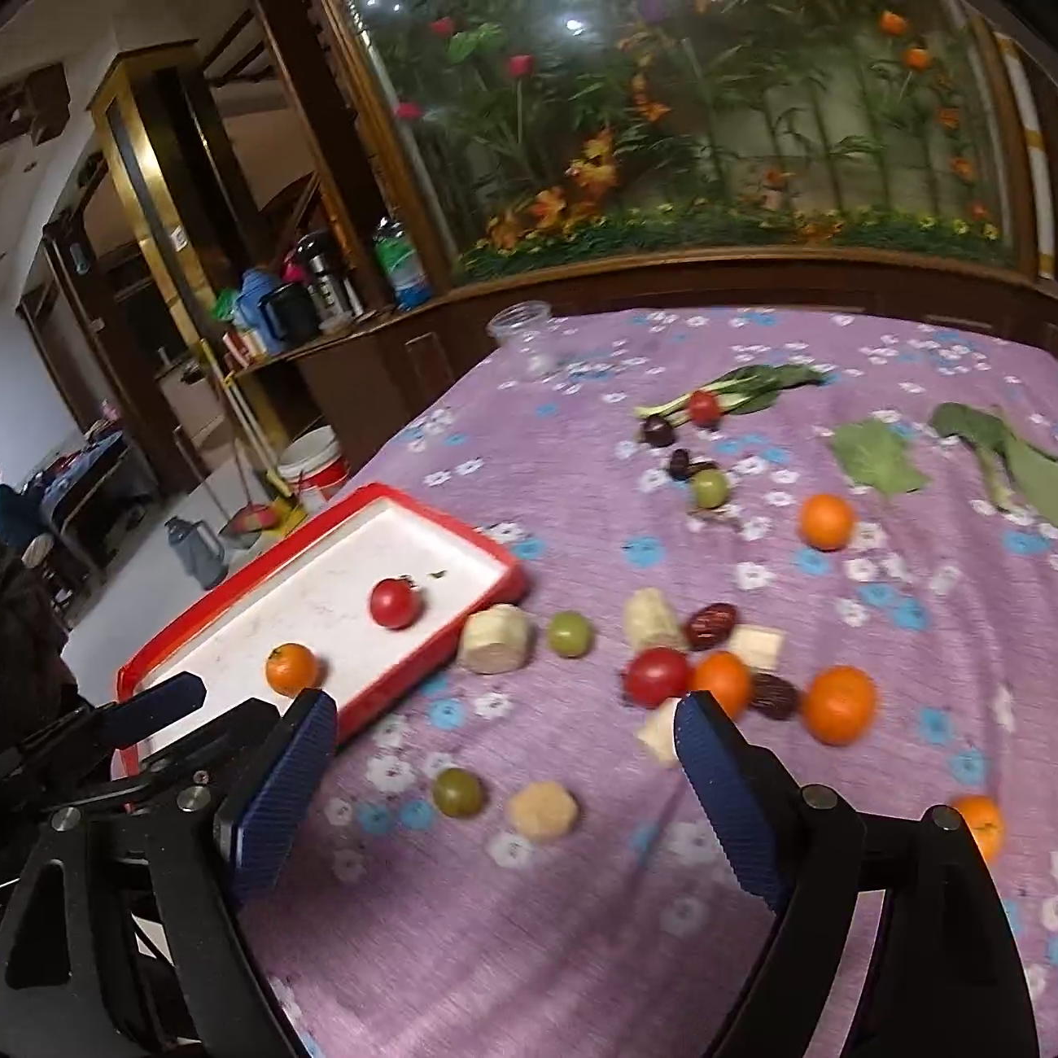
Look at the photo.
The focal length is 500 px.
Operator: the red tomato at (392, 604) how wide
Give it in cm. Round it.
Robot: 3 cm.
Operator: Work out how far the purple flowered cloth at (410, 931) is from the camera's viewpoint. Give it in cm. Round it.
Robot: 18 cm.
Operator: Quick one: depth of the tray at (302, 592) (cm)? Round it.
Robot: 38 cm.
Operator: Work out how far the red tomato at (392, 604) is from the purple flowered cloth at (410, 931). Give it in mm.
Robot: 194 mm.
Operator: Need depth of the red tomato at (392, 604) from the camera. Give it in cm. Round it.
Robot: 31 cm.
